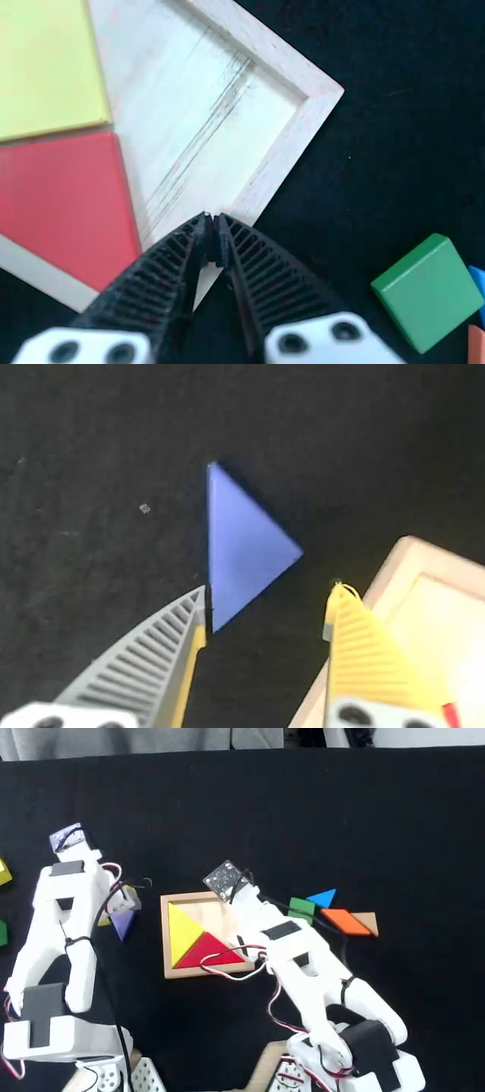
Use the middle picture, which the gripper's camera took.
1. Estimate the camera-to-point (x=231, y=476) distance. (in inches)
5.3 inches
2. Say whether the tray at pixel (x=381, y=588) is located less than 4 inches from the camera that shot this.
no
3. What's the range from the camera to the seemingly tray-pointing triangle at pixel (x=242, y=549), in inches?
5.5 inches
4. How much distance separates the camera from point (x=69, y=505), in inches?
5.3 inches
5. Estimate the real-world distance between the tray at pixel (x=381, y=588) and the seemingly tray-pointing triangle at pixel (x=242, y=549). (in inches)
2.2 inches
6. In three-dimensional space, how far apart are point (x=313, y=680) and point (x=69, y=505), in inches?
5.0 inches
